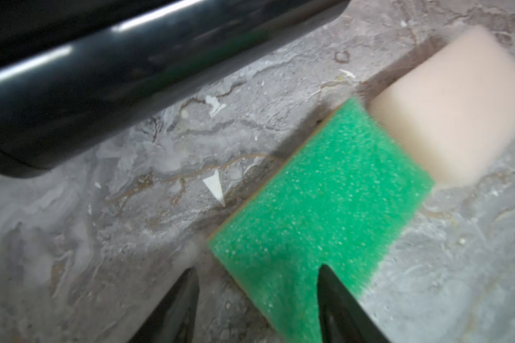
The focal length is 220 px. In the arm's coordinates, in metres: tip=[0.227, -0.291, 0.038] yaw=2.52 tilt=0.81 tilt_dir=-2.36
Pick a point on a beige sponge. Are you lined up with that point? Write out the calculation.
Beige sponge: at (455, 110)
Going straight down, the gripper lands at: (255, 273)
Offset right in the image ≈ 0.126 m
Offset up in the image ≈ 0.083 m
Image right, in the arm's axes = (cos(yaw), sin(yaw)) = (cos(2.52), sin(2.52)) = (-0.813, 0.582)
Image up, in the arm's axes = (-sin(yaw), cos(yaw)) = (-0.582, -0.813)
Move = offset right × image right + offset up × image up = 0.126 × (-0.813, 0.582) + 0.083 × (-0.582, -0.813) = (-0.151, 0.006) m
Target = tip + move = (0.227, -0.291) + (-0.151, 0.006) = (0.076, -0.285) m
Length of the move = √((-0.151)² + 0.006²) = 0.151 m
Lined up (within 0.02 m)? 0.151 ≥ 0.02, so no
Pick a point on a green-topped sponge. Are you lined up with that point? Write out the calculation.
Green-topped sponge: at (329, 214)
Going straight down, the gripper lands at: (255, 273)
Offset right in the image ≈ 0.038 m
Offset up in the image ≈ 0.025 m
Image right, in the arm's axes = (cos(yaw), sin(yaw)) = (cos(2.52), sin(2.52)) = (-0.813, 0.582)
Image up, in the arm's axes = (-sin(yaw), cos(yaw)) = (-0.582, -0.813)
Move = offset right × image right + offset up × image up = 0.038 × (-0.813, 0.582) + 0.025 × (-0.582, -0.813) = (-0.045, 0.002) m
Target = tip + move = (0.227, -0.291) + (-0.045, 0.002) = (0.182, -0.289) m
Length of the move = √((-0.045)² + 0.002²) = 0.045 m
Lined up (within 0.02 m)? 0.045 ≥ 0.02, so no
